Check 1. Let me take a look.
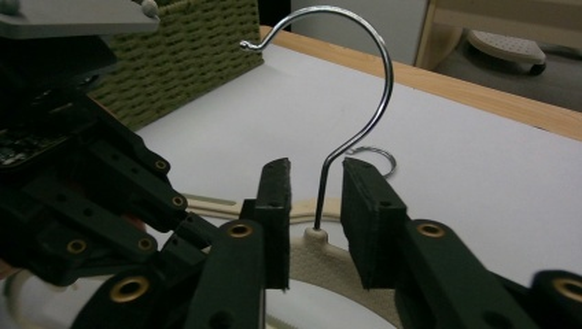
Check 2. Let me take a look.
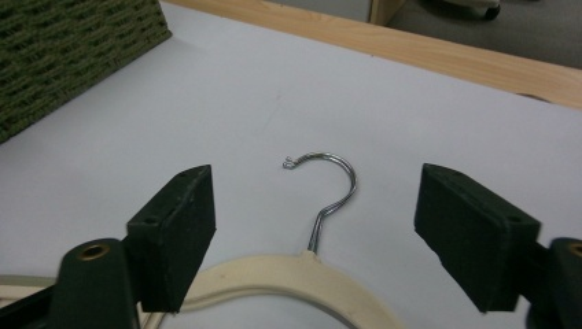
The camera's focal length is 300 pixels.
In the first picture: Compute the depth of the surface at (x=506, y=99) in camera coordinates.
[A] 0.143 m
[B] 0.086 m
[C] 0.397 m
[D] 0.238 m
[C]
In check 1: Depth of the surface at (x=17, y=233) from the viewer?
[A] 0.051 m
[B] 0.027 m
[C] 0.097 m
[C]
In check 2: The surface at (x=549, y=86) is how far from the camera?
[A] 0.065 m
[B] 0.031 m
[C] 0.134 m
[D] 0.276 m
[D]
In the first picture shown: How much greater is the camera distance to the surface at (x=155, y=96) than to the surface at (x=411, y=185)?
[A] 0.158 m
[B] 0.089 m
[B]
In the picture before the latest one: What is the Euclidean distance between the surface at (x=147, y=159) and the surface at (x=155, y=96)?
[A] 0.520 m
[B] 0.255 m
[B]
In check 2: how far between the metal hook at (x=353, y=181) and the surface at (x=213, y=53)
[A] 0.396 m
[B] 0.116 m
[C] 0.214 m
[C]
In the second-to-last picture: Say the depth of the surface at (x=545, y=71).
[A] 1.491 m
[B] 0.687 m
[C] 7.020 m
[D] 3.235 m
[A]
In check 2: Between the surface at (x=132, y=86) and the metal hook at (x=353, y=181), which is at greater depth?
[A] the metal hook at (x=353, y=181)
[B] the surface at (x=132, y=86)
[B]
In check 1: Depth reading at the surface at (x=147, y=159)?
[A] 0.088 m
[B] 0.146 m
[B]
